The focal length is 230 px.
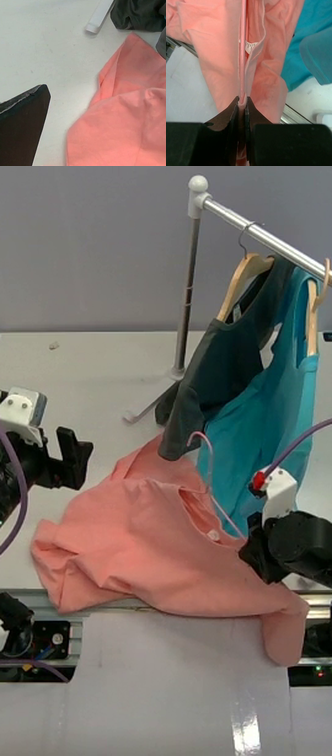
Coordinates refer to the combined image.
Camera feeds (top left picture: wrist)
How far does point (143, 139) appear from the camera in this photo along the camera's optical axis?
1.403 feet

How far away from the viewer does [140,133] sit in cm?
43.7

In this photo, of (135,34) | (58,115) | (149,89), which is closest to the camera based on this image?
(149,89)

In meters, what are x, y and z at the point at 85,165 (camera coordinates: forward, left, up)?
(0.428, -0.006, -0.150)

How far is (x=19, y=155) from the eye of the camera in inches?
4.59

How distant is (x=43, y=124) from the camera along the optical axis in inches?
5.88

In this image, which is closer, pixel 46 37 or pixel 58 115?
pixel 58 115

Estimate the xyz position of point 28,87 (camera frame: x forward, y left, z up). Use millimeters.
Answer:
(508, 113, -8)

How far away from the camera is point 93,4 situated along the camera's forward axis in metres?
0.59

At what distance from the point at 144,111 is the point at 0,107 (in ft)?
1.19

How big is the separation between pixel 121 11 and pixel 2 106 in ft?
1.67

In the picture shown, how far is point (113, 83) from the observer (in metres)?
0.49

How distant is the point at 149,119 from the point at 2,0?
47.1 cm

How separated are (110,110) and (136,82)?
0.272 ft

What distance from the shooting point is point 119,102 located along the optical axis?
0.47 meters

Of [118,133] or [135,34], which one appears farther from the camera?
[135,34]

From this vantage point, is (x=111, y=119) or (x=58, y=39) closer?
(x=111, y=119)

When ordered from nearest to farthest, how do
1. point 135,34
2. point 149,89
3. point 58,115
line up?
point 149,89
point 58,115
point 135,34

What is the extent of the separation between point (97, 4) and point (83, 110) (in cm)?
28.7

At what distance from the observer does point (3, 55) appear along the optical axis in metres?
0.54

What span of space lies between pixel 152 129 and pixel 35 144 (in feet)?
1.07

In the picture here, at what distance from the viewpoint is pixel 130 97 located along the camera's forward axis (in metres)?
0.45

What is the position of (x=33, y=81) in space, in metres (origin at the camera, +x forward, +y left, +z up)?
(0.512, 0.104, 0.005)
